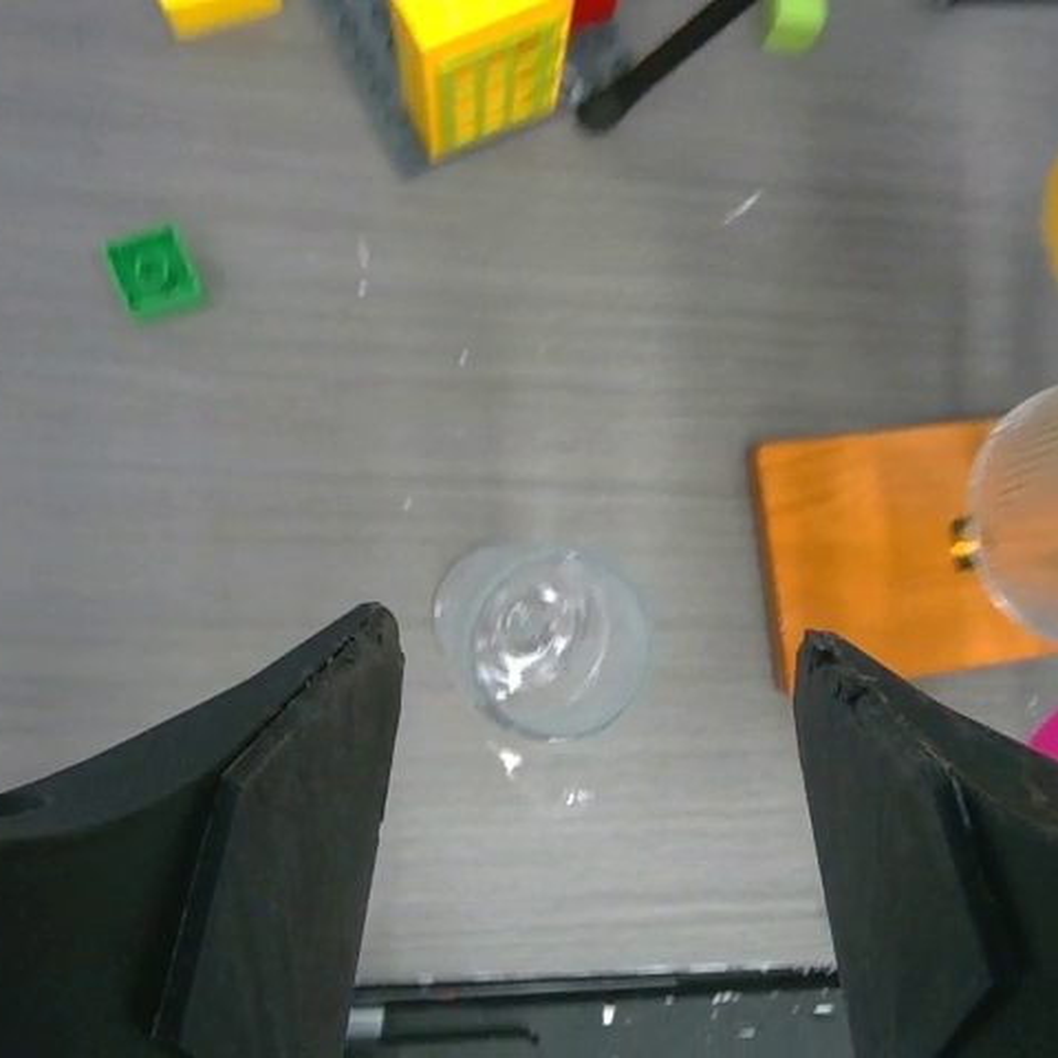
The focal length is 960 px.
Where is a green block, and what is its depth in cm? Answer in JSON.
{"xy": [155, 270], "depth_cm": 41.3}
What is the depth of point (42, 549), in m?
0.413
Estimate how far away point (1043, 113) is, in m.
0.509
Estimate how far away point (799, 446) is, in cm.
45.6
